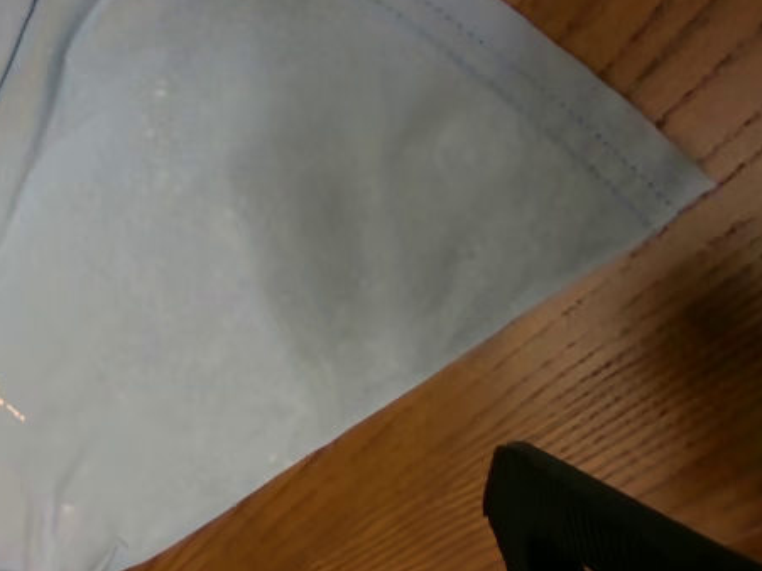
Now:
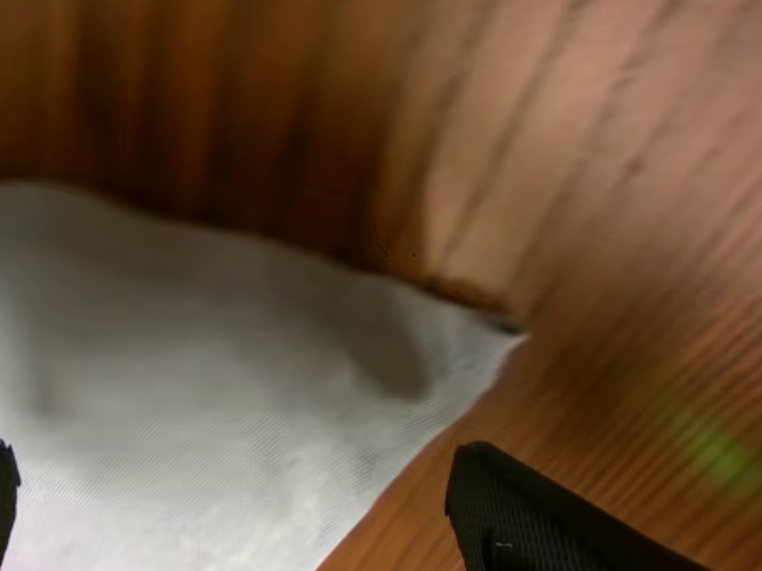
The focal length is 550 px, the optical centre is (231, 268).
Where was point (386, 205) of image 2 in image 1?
[662, 36]
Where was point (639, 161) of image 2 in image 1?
out of view
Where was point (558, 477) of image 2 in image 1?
[677, 354]
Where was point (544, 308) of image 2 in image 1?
[745, 171]
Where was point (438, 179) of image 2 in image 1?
[714, 25]
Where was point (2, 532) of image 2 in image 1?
on the gripper
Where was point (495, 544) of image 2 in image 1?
on the gripper
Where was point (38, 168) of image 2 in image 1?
out of view
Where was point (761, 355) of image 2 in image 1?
out of view
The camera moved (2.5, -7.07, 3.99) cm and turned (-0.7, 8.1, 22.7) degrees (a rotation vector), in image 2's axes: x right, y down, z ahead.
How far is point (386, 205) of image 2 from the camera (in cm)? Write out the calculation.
Same point in image 1: (662, 36)
Lens distortion: small
With the camera's turn undone = (662, 36) rotated by (0.7, -8.1, -22.7) degrees = (442, -76)
Parallax in y = -76 − 205 = -281 px
Pixels from centre = -76 − 268 = -344 px
Depth = (focal length × move down − pixels from centre × move ahead) ÷ parallax = (550 × (-7.07) − (-344) × 3.99) ÷ (-281) = (-3888.5 − (-1372.56)) ÷ (-281) = -2515.94 ÷ (-281) = 9.0 cm
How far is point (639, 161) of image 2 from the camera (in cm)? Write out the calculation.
Same point in image 1: out of view, so can't triangulate
Depth ≈ 8.2 cm
